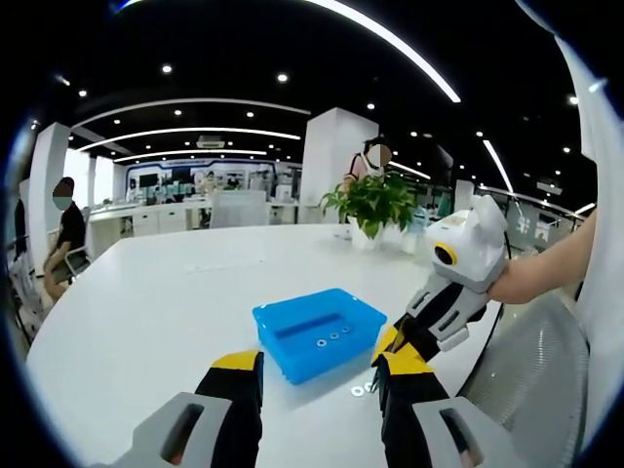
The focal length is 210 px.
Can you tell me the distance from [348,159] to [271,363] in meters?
3.187

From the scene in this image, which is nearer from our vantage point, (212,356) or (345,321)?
(212,356)

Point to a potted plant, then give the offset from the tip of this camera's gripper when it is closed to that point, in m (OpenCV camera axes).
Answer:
[375,200], offset (0.192, -0.249, 0.594)

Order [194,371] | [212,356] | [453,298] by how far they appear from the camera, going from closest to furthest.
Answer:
1. [453,298]
2. [194,371]
3. [212,356]

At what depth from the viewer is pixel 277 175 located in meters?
4.720

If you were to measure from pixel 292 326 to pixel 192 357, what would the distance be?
17.1 cm

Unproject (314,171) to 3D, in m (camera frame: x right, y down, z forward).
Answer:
(-0.121, -1.358, 3.222)

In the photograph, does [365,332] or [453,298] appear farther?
[365,332]

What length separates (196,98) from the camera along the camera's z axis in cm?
231.0

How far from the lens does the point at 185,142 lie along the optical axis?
3764 millimetres

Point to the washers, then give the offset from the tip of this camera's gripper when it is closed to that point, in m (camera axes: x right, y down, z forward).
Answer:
[333, 336], offset (0.016, 0.077, 0.199)

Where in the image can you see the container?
(293,352)

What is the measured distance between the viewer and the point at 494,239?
133 mm

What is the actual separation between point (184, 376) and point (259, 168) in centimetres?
516.5

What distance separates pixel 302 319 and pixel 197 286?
0.278 metres

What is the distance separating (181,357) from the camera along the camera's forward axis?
21.6cm

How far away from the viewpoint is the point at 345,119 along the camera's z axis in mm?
2750

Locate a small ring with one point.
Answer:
(360, 391)

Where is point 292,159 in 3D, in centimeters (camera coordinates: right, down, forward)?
(-72.2, -235.2, 475.8)

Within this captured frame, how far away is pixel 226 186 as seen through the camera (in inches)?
175.38

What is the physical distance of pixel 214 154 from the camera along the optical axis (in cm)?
419.1
